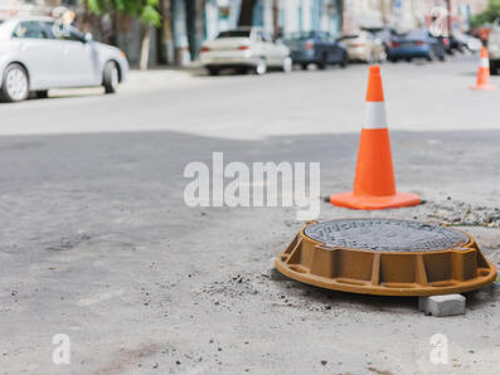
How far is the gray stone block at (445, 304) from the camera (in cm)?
333.0
